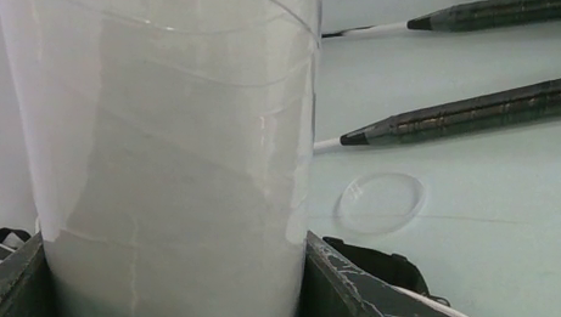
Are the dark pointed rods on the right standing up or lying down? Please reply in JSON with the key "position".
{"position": "lying down"}
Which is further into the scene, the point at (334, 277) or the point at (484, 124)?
point at (484, 124)
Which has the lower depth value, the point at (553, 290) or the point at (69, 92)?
point at (69, 92)
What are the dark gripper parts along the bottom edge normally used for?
They are normally used for grasping and holding objects.
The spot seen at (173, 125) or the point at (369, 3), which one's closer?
spot seen at (173, 125)
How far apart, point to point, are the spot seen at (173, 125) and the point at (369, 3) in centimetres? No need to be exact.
62
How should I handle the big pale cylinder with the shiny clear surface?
Hold it gently around its sides so you don't crush it or crease its clear surface.
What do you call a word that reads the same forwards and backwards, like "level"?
It is called a palindrome.
